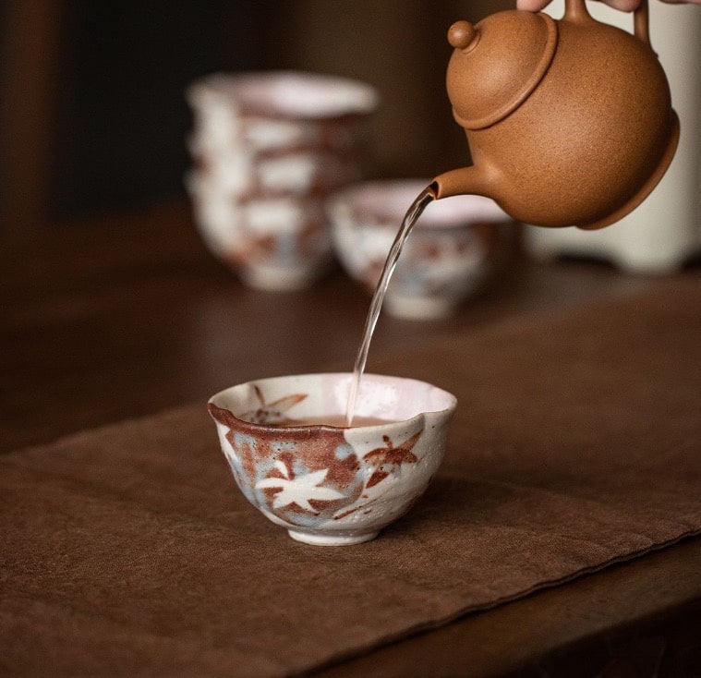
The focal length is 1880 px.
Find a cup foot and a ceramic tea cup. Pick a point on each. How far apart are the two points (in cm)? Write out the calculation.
Cup foot: at (332, 538), depth ≈ 58.3 cm
Ceramic tea cup: at (332, 454), depth ≈ 55.8 cm
Gap in the image plane ≈ 2.8 cm
Depth gap = 58.3 − 55.8 = 2.5 cm
Straight-line distance = √(gap in the image plane² + depth gap²) = √(2.8² + 2.5²) = 3.8 cm
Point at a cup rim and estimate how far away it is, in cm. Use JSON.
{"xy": [344, 376], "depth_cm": 62.0}
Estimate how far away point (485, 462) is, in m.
0.667
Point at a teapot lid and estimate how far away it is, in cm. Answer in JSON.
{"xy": [497, 64], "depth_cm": 57.5}
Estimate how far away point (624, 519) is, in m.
0.600
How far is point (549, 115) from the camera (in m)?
0.580
